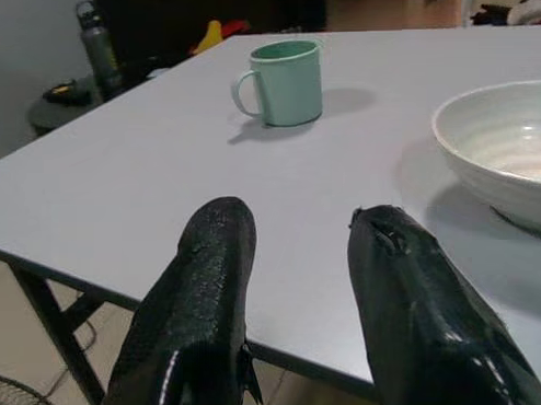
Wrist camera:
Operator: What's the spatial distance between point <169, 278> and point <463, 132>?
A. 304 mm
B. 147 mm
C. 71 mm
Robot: A
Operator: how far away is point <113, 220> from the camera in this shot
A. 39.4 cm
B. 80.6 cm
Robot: A
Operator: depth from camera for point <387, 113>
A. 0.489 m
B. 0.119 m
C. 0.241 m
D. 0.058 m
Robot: A
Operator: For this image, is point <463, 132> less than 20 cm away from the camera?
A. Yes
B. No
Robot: B
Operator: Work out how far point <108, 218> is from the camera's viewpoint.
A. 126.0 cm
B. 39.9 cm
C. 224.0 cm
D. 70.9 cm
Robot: B
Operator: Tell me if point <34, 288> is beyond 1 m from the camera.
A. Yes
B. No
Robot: B
